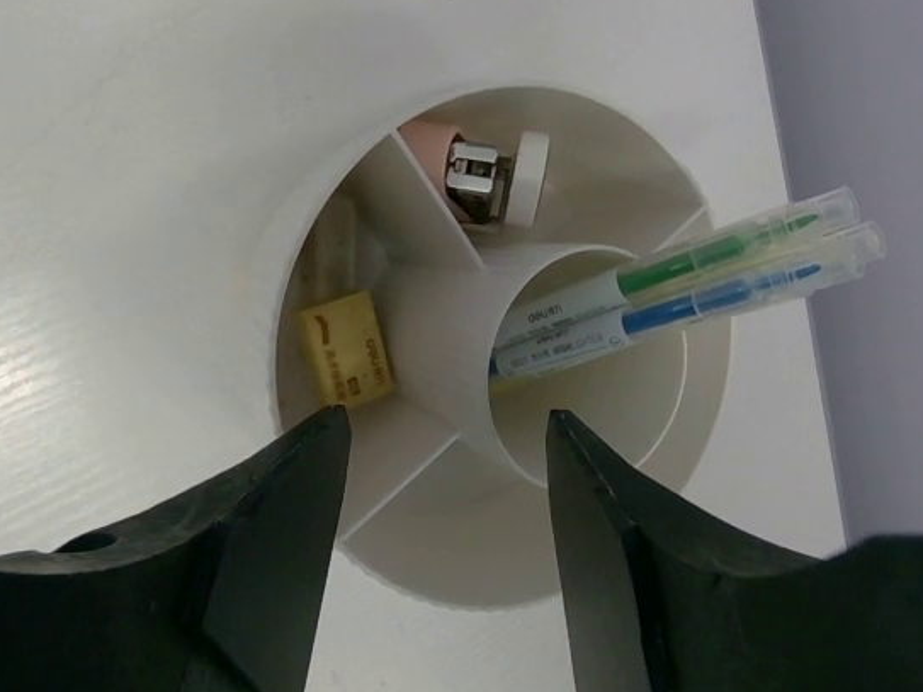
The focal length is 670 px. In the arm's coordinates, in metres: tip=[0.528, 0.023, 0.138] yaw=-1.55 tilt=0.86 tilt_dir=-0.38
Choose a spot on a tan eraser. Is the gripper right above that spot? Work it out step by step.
Tan eraser: pixel (345, 352)
Spot straight below the gripper: (376, 386)
Gap right in the image ≈ -0.009 m
Gap up in the image ≈ 0.010 m
Image right, in the arm's axes = (cos(yaw), sin(yaw)) = (cos(-1.55), sin(-1.55)) = (0.021, -1.000)
Image up, in the arm's axes = (-sin(yaw), cos(yaw)) = (1.000, 0.021)
Move = gap right · image right + gap up · image up = -0.009 · (0.021, -1.000) + 0.010 · (1.000, 0.021) = (0.010, 0.009) m
Goal = tip + move = (0.528, 0.023) + (0.010, 0.009) = (0.538, 0.032) m
Distance to move = √(0.010² + 0.009²) = 0.013 m
Lined up (within 0.02 m)? 0.013 < 0.02, so yes
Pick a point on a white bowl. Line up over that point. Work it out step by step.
White bowl: pixel (424, 573)
Spot straight below the gripper: (376, 386)
Gap right in the image ≈ 0.009 m
Gap up in the image ≈ -0.054 m
Image right, in the arm's axes = (cos(yaw), sin(yaw)) = (cos(-1.55), sin(-1.55)) = (0.021, -1.000)
Image up, in the arm's axes = (-sin(yaw), cos(yaw)) = (1.000, 0.021)
Move = gap right · image right + gap up · image up = 0.009 · (0.021, -1.000) + (-0.054) · (1.000, 0.021) = (-0.054, -0.010) m
Goal = tip + move = (0.528, 0.023) + (-0.054, -0.010) = (0.474, 0.013) m
Distance to move = √((-0.054)² + (-0.010)²) = 0.055 m
Already lined up (within 0.02 m)? 0.055 ≥ 0.02, so no
